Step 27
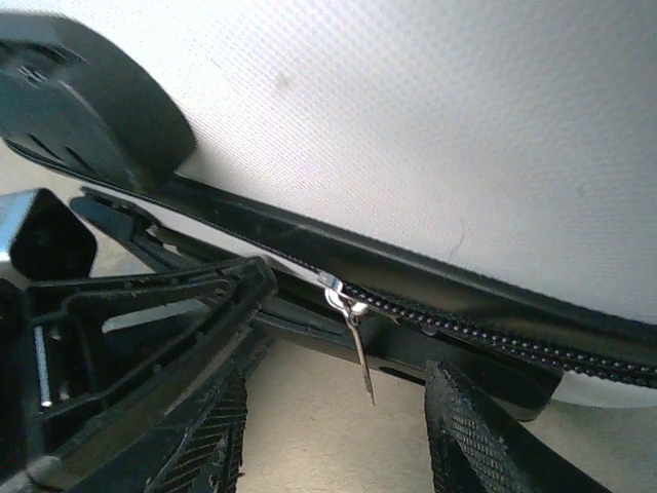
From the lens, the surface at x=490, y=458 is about 5.7 cm away.
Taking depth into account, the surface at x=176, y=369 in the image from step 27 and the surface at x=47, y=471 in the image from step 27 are 3.5 cm apart.
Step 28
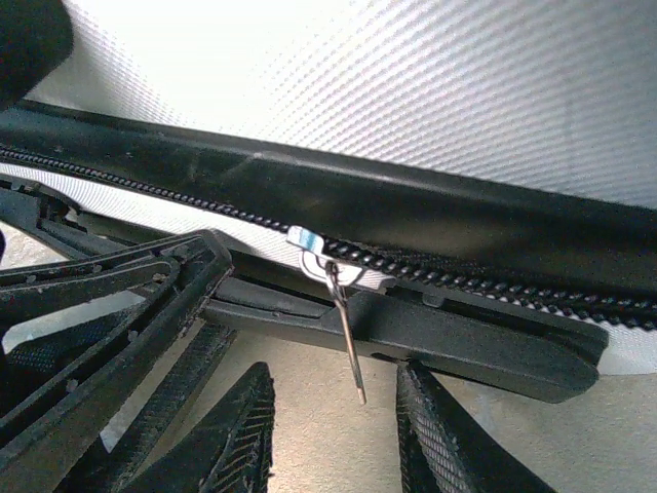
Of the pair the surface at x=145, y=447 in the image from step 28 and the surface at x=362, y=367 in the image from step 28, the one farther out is the surface at x=362, y=367 in the image from step 28.
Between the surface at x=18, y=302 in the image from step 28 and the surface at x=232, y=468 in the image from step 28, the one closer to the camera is the surface at x=232, y=468 in the image from step 28.
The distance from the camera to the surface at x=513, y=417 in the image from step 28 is 13.7 cm.
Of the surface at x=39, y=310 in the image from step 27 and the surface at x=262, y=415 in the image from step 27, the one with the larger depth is the surface at x=262, y=415 in the image from step 27.
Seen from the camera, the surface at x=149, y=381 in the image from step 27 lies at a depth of 10.9 cm.
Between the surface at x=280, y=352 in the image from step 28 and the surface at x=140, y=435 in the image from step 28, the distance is 7.2 cm.
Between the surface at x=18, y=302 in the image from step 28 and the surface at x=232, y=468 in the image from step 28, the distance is 8.1 cm.
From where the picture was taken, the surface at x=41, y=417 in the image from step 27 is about 9.9 cm away.
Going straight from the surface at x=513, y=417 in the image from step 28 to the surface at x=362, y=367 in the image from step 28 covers 5.5 cm.
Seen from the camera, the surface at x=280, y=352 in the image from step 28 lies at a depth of 16.8 cm.
